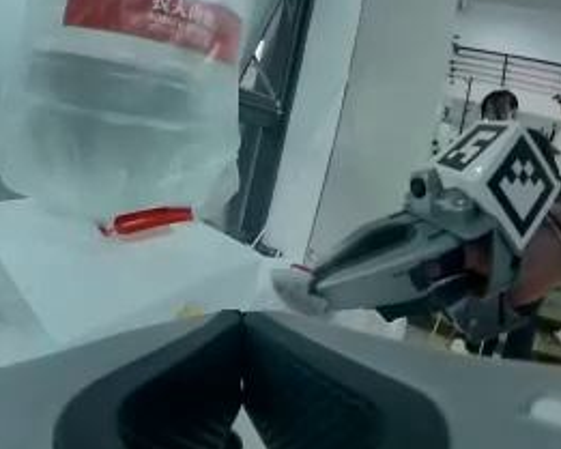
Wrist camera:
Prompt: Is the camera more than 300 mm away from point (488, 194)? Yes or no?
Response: No.

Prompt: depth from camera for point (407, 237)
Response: 251 mm.

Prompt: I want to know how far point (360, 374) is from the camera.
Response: 72 mm.

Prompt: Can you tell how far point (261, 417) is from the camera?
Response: 105 mm.

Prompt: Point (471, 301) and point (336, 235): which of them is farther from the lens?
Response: Point (336, 235).

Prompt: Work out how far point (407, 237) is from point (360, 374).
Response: 197 mm.

